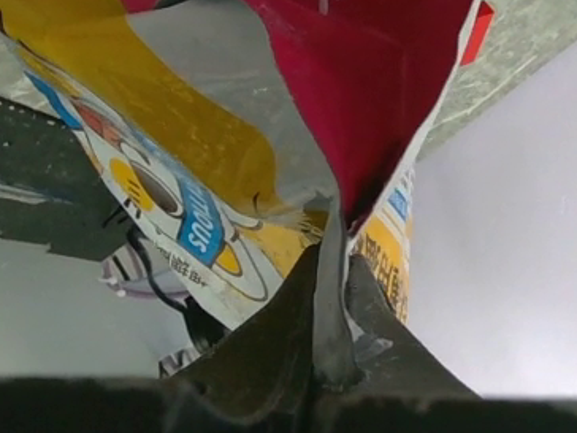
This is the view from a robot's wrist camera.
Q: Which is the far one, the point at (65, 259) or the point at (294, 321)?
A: point at (65, 259)
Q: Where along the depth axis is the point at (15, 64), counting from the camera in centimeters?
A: 41.2
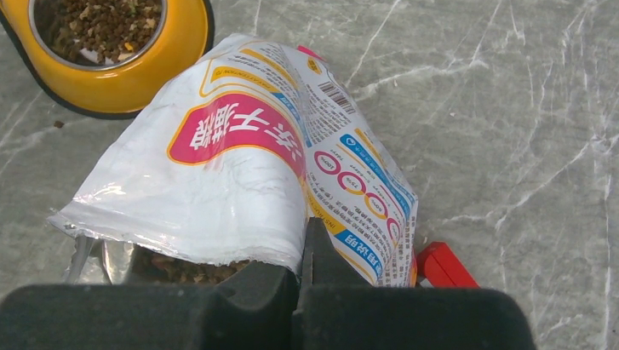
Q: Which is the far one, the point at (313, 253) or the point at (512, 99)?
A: point at (512, 99)
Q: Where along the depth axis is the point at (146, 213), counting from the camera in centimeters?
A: 14.6
